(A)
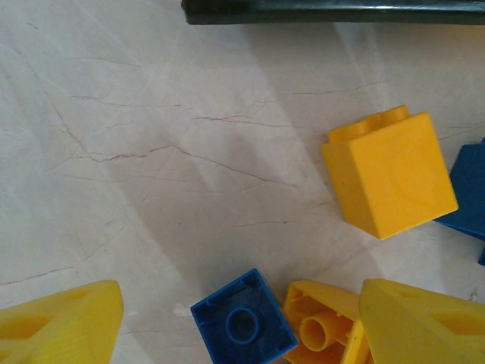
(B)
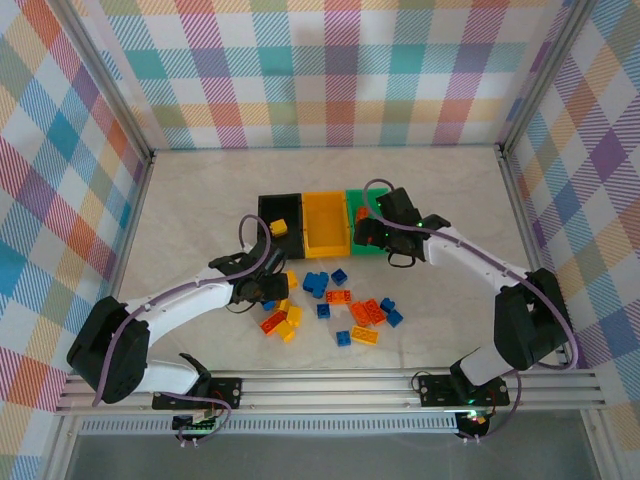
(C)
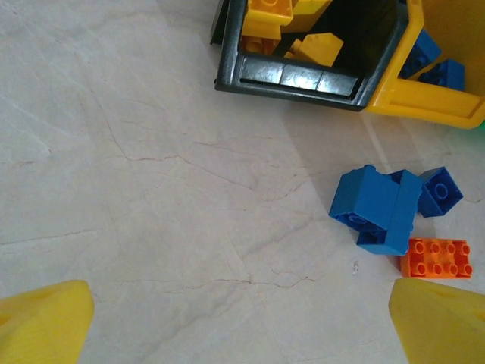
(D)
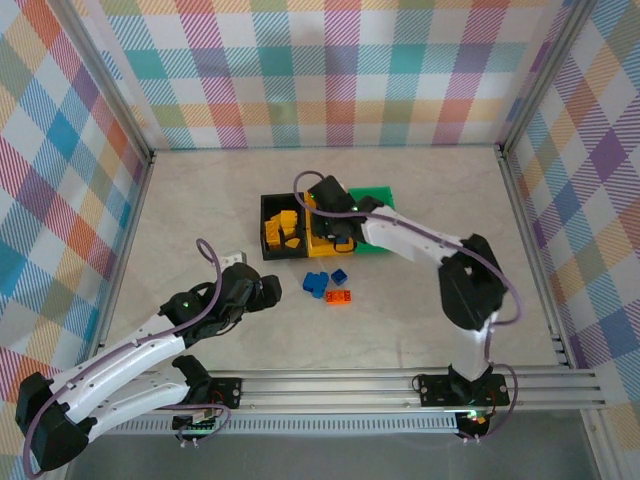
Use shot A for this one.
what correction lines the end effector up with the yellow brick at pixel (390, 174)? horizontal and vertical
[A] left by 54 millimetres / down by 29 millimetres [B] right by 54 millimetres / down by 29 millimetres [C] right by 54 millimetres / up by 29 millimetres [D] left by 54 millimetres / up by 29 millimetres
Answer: [C] right by 54 millimetres / up by 29 millimetres
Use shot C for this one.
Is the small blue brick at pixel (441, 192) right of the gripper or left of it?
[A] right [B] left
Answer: [A] right
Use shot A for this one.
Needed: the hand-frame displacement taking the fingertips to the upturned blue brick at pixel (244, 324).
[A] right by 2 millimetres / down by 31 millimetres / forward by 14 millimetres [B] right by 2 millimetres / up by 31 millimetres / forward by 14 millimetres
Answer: [A] right by 2 millimetres / down by 31 millimetres / forward by 14 millimetres
